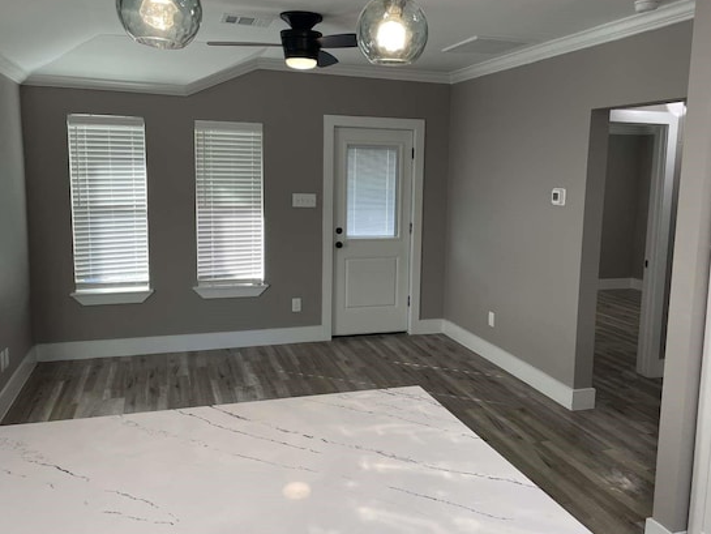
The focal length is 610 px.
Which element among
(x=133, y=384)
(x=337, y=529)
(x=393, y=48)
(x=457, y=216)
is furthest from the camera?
(x=457, y=216)

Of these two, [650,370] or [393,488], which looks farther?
[650,370]

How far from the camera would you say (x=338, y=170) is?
17.9ft

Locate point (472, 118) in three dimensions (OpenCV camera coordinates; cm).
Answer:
(103, -131, 525)

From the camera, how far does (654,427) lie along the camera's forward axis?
12.6 ft

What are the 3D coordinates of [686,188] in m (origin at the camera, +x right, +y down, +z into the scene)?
(1.33, -0.31, 2.38)

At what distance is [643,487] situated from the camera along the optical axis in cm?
311

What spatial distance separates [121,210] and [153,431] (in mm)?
3692

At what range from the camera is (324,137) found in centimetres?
534

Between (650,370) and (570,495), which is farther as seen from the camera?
(650,370)

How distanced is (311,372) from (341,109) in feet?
7.56

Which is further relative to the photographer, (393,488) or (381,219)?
(381,219)

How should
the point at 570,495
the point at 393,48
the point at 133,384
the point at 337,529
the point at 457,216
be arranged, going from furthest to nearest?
1. the point at 457,216
2. the point at 133,384
3. the point at 570,495
4. the point at 393,48
5. the point at 337,529

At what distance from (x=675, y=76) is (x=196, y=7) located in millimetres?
2765

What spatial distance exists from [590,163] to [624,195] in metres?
5.13

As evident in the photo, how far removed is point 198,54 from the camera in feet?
14.4

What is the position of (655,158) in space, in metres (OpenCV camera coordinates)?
(2.32, -0.84, 4.58)

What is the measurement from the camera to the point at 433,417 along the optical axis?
1753mm

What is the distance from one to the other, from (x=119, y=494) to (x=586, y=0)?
10.2 feet

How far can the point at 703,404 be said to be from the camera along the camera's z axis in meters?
2.38

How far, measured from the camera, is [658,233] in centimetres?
458

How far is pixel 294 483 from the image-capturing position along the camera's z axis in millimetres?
1368

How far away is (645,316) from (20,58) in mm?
4826
